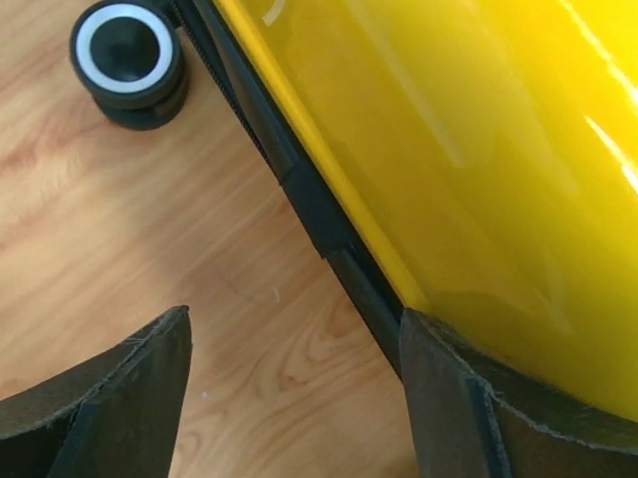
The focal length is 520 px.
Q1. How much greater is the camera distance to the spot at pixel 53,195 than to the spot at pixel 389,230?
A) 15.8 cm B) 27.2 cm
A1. A

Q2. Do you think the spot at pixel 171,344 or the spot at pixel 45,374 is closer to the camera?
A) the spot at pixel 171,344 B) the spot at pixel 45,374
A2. A

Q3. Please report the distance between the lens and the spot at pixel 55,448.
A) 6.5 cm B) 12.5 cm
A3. A

